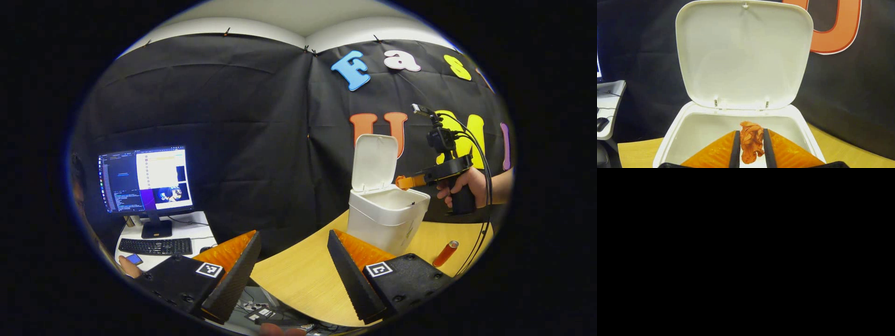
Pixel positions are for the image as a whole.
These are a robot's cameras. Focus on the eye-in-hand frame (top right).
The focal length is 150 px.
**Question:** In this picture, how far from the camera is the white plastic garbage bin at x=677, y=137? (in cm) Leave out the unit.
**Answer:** 20.7

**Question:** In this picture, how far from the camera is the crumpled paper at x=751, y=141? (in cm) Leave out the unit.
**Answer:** 14.3

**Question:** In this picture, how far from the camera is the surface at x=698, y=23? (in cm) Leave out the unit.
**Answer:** 18.8

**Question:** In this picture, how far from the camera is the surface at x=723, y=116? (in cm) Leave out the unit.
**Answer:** 27.4

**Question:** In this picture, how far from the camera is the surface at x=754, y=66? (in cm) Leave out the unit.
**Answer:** 23.3

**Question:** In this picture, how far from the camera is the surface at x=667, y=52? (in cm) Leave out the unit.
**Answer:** 78.2

